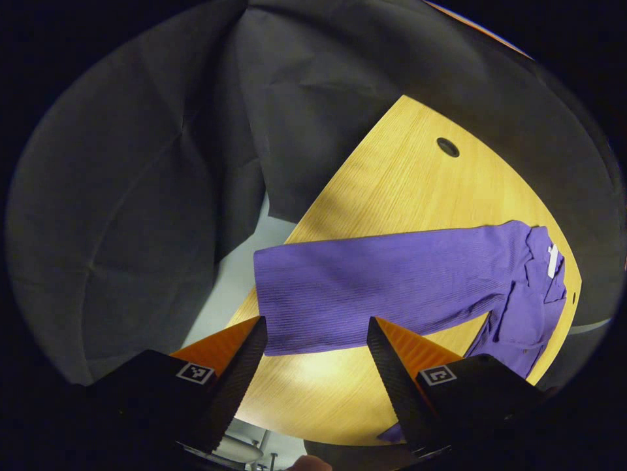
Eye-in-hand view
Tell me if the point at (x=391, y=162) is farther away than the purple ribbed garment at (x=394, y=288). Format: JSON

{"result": true}

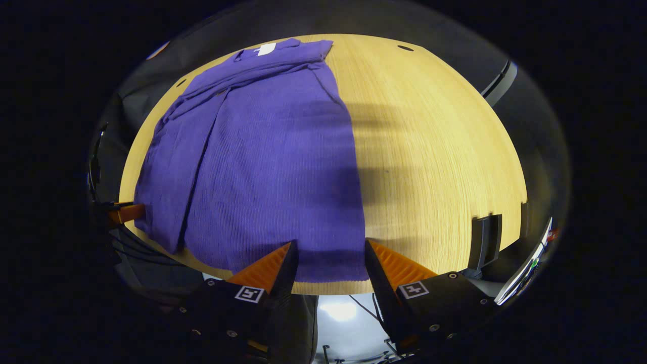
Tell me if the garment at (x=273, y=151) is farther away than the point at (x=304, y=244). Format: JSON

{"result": true}

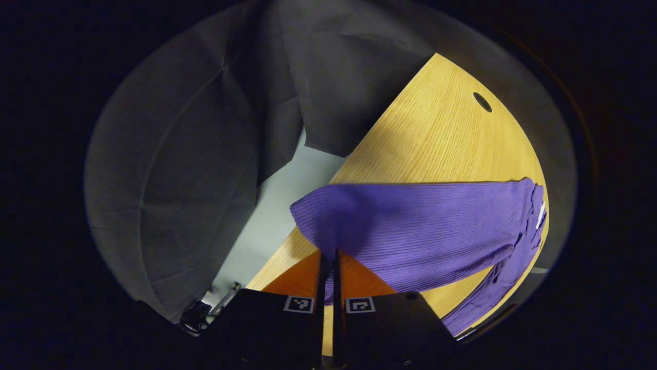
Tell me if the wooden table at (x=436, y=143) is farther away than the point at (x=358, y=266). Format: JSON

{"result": true}

